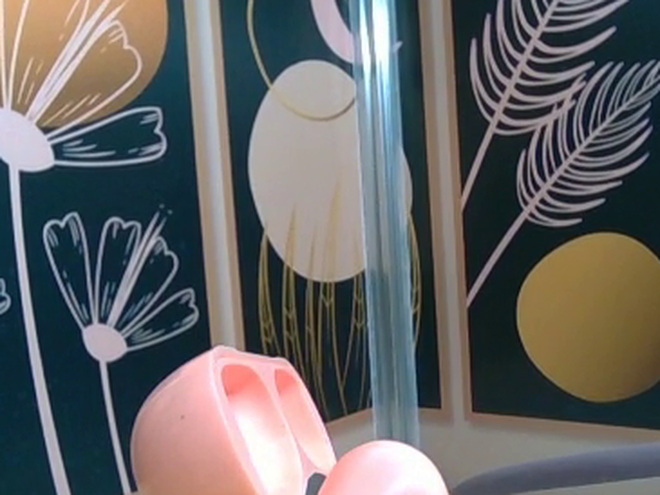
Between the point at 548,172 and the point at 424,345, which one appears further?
the point at 424,345

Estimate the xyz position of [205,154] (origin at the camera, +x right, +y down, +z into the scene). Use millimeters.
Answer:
(-118, -87, 701)

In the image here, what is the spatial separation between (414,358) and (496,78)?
1.129 feet

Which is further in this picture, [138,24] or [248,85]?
[248,85]

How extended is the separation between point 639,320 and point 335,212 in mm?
356

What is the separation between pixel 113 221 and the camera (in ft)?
2.032

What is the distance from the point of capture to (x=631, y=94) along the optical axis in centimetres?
71.3

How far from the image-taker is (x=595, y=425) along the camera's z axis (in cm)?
74.0

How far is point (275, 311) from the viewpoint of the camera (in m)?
0.762

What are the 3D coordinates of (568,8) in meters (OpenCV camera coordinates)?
(0.246, -0.245, 0.750)

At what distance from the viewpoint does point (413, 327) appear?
0.886 meters

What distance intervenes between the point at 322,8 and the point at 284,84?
0.119 meters

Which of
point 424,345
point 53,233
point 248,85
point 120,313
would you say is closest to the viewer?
point 53,233

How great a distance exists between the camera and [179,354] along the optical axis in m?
0.662

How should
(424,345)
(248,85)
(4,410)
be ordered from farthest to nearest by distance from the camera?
(424,345) → (248,85) → (4,410)

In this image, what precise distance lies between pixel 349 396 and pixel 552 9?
48.2 cm

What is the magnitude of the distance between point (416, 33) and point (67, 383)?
22.07 inches

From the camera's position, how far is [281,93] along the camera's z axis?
0.786m

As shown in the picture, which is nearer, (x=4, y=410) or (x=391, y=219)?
(x=4, y=410)

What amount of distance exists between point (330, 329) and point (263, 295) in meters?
0.115

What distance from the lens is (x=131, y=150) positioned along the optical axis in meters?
0.637

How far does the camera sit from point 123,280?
0.622 m

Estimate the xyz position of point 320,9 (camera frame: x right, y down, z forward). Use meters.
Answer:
(-0.009, -0.268, 0.845)
